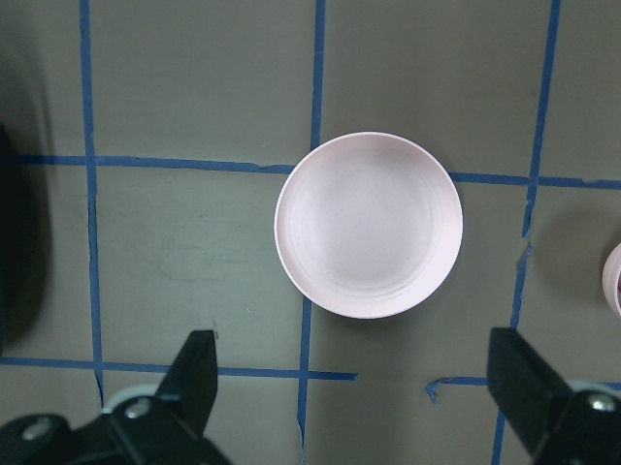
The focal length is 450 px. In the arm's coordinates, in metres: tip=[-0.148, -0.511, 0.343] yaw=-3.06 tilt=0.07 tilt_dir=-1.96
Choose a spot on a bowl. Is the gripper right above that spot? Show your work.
Bowl: at (370, 222)
Where the gripper would land: (326, 222)
Offset right in the picture ≈ 0.048 m
Offset up in the picture ≈ -0.001 m
Picture right, in the arm's axes = (cos(yaw), sin(yaw)) = (cos(-3.06), sin(-3.06)) = (-0.997, -0.082)
Picture up, in the arm's axes = (-sin(yaw), cos(yaw)) = (0.082, -0.997)
Move = offset right × picture right + offset up × picture up = 0.048 × (-0.997, -0.082) + (-0.001) × (0.082, -0.997) = (-0.048, -0.003) m
Goal = tip + move = (-0.148, -0.511) + (-0.048, -0.003) = (-0.196, -0.514) m
Length of the move = √((-0.048)² + (-0.003)²) = 0.048 m
Lined up (within 0.02 m)? 0.048 ≥ 0.02, so no
